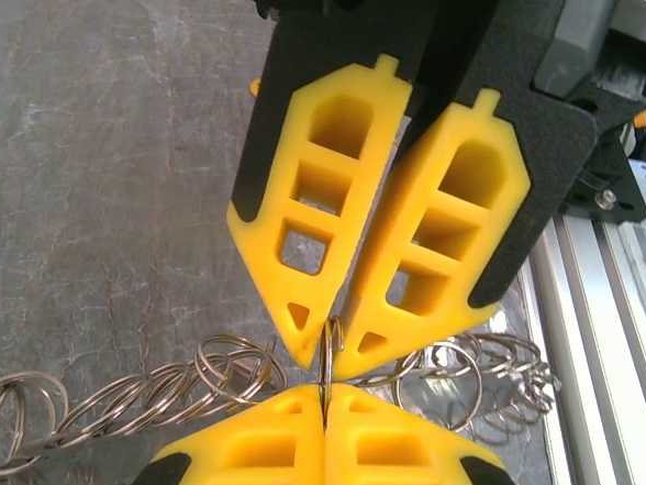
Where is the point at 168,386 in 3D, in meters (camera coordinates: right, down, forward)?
(-0.073, 0.069, 0.203)

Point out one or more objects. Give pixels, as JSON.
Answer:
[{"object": "keyring", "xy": [227, 370]}]

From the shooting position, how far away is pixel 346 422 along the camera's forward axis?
73mm

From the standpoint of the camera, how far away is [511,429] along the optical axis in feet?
0.719

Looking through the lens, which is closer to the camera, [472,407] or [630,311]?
[472,407]

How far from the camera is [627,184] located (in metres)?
0.324

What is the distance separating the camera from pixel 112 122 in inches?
11.53

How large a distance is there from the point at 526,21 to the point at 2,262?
26.0 cm

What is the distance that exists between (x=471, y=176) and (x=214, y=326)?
0.172 meters

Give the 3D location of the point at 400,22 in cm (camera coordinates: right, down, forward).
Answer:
(1.4, -3.9, 7.6)

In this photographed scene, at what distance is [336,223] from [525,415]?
0.198 m

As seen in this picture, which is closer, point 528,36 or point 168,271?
point 528,36

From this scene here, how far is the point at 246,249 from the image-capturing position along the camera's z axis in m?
0.087

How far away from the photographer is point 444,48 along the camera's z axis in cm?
9.2

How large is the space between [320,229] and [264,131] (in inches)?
0.84

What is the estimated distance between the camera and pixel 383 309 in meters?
0.089

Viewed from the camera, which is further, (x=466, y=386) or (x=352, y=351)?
(x=466, y=386)

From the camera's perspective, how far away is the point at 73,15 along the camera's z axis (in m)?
0.350
